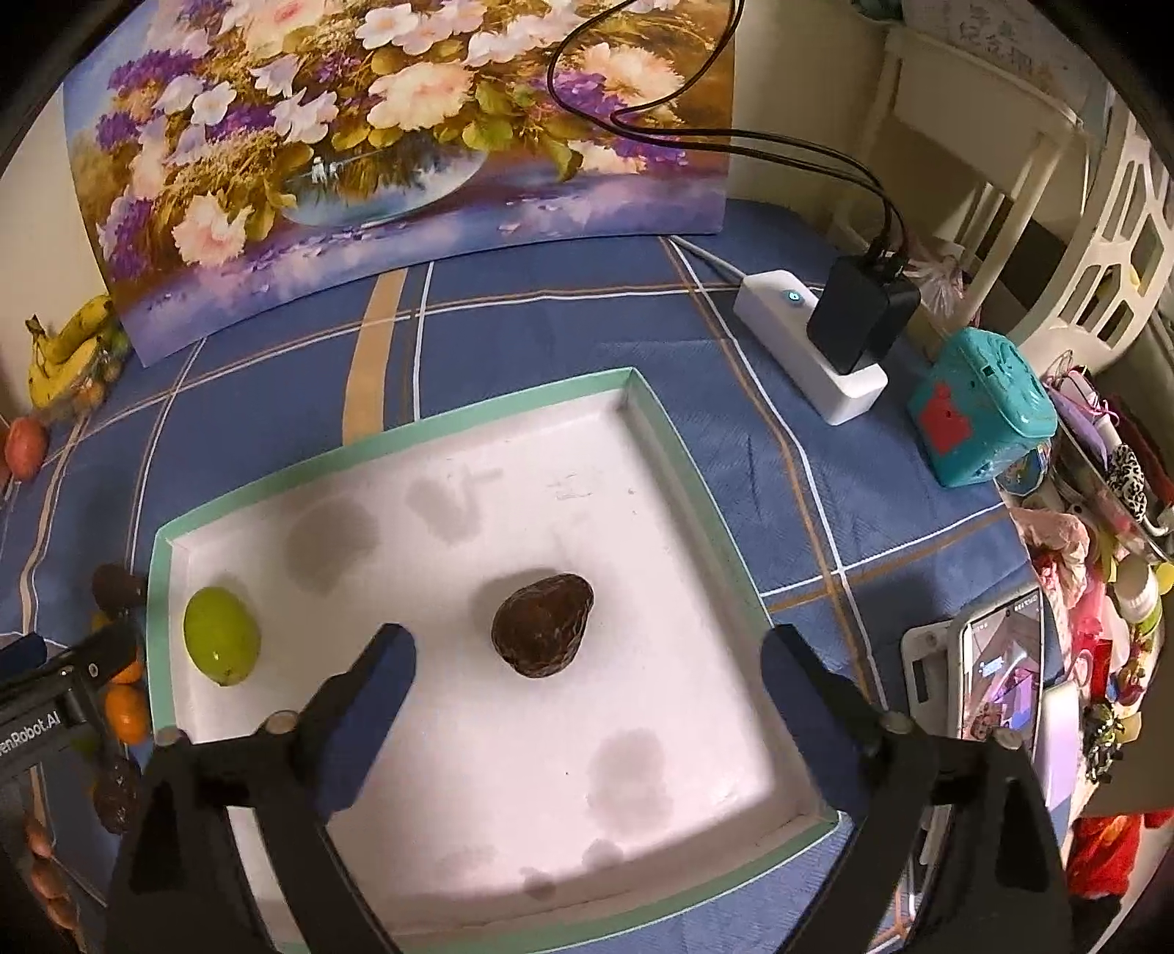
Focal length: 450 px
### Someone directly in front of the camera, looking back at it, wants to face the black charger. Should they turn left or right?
left

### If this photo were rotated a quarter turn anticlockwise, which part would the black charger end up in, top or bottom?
top

